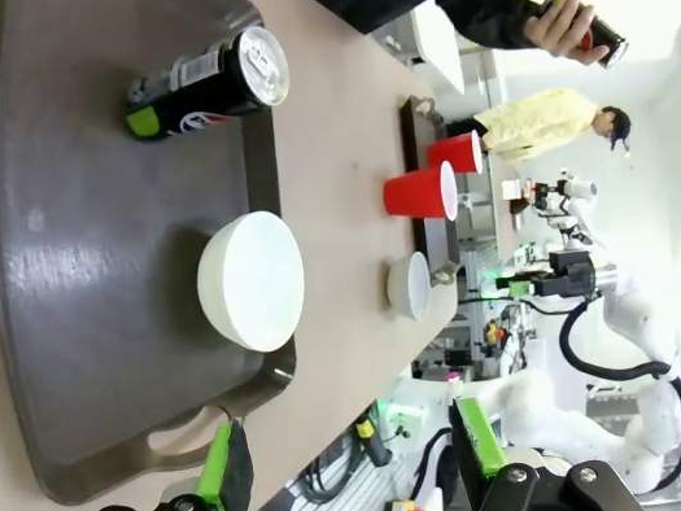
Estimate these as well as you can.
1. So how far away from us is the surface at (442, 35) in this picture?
roughly 51.8 in
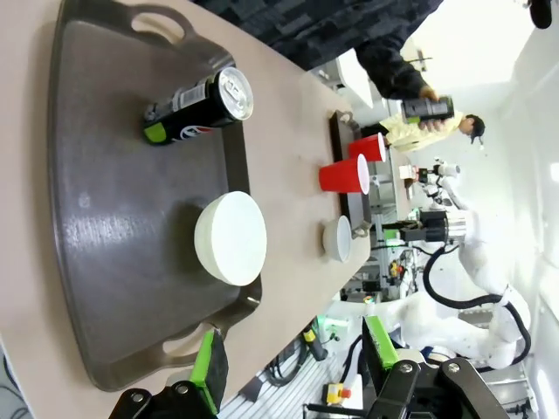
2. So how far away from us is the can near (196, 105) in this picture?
roughly 11.0 in
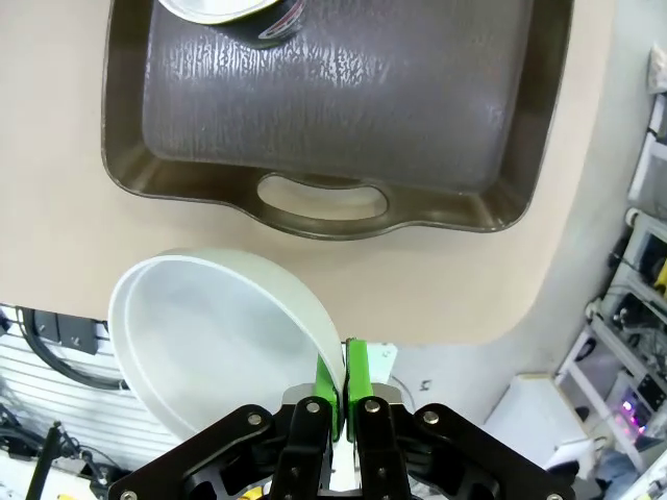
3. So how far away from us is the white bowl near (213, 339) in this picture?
roughly 6.5 in
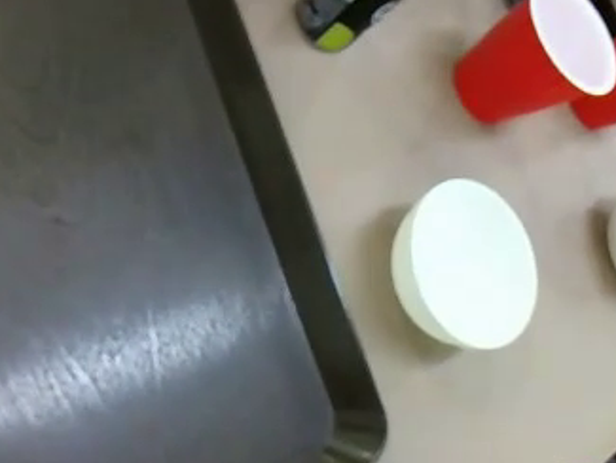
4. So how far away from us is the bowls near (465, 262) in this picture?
roughly 17.7 in
